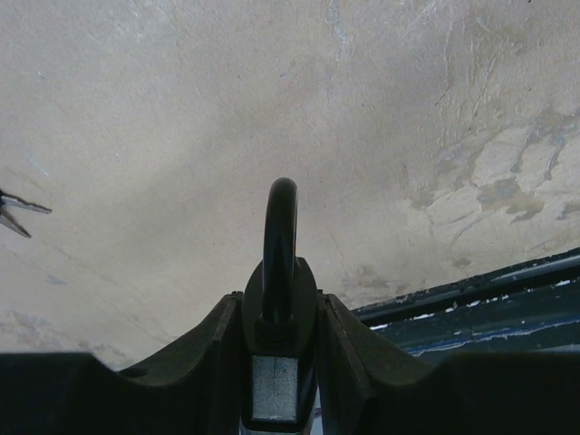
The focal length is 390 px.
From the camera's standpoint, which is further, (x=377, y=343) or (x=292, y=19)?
(x=292, y=19)

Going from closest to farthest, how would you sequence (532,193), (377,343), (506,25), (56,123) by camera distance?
(377,343)
(506,25)
(56,123)
(532,193)

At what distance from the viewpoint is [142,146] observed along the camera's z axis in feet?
0.766

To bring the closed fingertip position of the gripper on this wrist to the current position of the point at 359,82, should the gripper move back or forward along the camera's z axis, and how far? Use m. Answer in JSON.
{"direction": "forward", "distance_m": 0.048}

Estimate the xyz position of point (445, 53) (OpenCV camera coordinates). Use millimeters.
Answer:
(72, -76, 182)

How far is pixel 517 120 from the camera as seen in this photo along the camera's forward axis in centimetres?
20.7

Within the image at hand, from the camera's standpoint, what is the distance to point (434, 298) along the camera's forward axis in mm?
344

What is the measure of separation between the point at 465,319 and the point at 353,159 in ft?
0.721

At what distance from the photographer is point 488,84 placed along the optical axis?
192 millimetres

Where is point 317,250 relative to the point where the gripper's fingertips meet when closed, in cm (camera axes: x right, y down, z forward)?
(2.4, -0.3, 15.4)

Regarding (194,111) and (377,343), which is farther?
(194,111)

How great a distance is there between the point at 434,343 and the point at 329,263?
0.543ft

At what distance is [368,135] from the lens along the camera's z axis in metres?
0.219

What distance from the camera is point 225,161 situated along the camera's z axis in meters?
0.239

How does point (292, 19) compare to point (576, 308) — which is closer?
point (292, 19)

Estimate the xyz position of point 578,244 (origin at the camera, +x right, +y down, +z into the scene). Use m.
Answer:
(0.206, 0.019, 0.279)

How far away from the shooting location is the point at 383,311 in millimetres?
365

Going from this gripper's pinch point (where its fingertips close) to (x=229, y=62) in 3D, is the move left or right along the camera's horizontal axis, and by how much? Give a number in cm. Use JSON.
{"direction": "left", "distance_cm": 2.6}

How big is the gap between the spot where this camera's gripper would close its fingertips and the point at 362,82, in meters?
0.113

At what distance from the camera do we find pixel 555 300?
328 millimetres

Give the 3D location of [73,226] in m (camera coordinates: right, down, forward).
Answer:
(-0.164, 0.007, 0.296)

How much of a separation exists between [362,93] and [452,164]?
7.4cm

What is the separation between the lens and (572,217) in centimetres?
25.8

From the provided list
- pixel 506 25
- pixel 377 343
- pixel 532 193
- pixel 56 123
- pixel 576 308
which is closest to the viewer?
pixel 377 343

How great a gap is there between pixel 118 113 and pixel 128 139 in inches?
0.68

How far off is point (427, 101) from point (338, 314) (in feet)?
0.449

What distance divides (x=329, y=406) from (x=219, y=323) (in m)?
0.035
